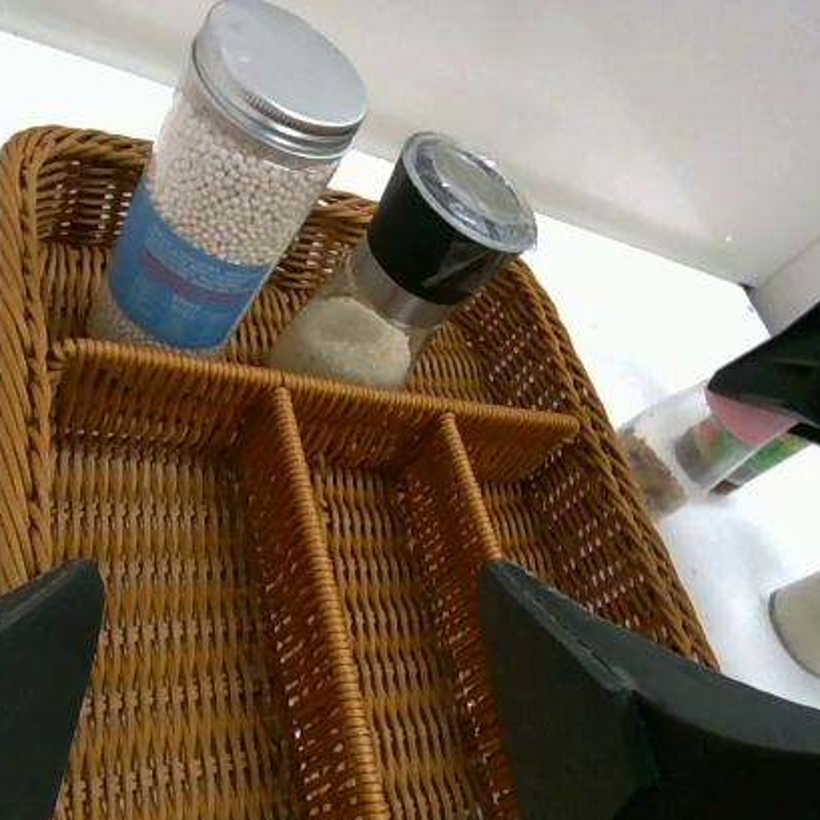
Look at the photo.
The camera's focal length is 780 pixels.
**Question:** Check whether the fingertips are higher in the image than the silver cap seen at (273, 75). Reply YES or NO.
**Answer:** NO.

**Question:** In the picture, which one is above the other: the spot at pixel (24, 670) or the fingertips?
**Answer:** The fingertips.

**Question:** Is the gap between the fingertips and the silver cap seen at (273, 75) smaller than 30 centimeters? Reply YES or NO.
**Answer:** YES.

